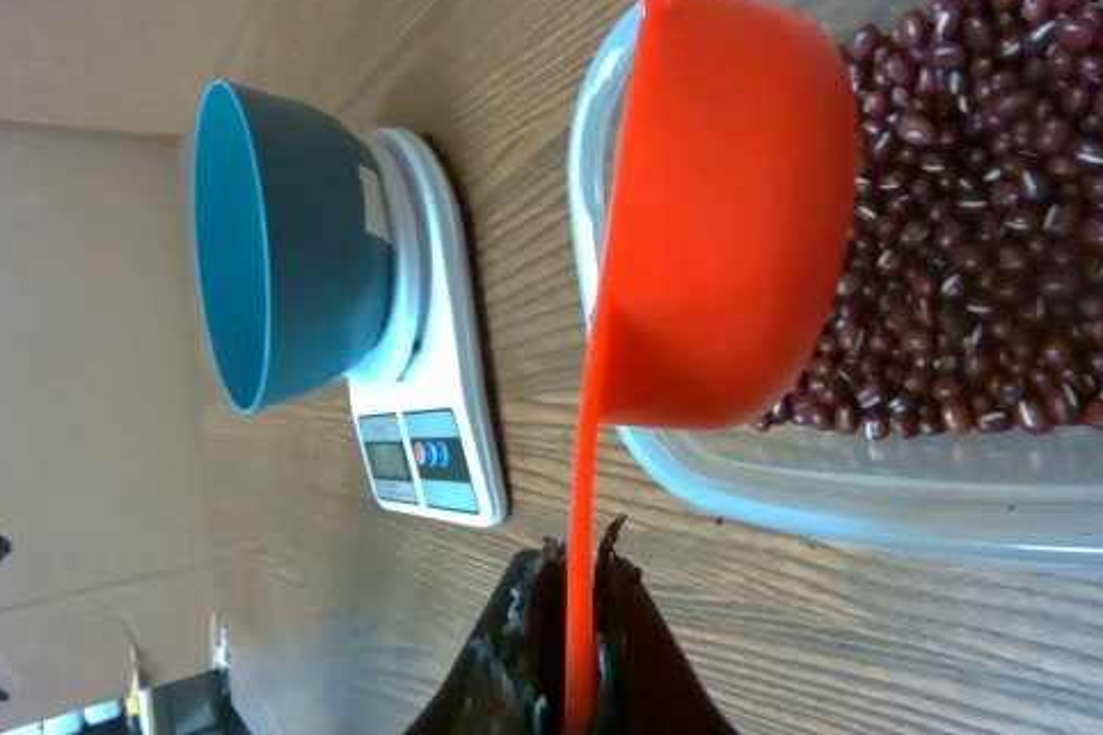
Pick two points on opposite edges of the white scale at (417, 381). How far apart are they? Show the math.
Actual span ≈ 21.1 cm
Opposite edges: (377, 129), (439, 518)
Span in the image = √((439 - 377)² + (518 - 129)²) = 394 px
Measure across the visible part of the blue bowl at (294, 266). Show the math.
Actual span ≈ 13.8 cm
Opposite edges: (279, 96), (305, 390)
Span in the image = √((305 - 279)² + (390 - 96)²) = 295 px
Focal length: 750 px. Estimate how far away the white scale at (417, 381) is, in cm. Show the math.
Distance = focal length · actual span / span in the image = 750 · 21.1 / 394 = 40.2 cm
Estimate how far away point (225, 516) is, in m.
0.985
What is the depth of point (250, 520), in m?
0.858
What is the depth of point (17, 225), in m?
0.941
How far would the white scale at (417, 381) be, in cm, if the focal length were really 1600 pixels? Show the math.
Distance = focal length · actual span / span in the image = 1600 · 21.1 / 394 = 85.7 cm
